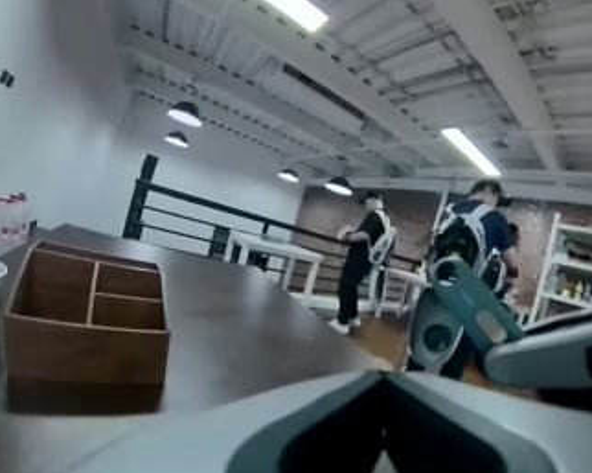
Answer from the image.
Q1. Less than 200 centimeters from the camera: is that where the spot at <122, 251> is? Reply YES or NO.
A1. YES

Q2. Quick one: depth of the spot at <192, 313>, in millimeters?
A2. Close to 574 millimeters.

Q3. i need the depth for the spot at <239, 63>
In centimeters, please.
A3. Around 374.4 centimeters.

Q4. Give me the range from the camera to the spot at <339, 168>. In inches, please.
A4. Approximately 209.5 inches.

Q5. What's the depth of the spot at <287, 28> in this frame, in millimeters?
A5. That's 2576 millimeters.

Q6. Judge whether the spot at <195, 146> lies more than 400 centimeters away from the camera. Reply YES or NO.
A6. YES

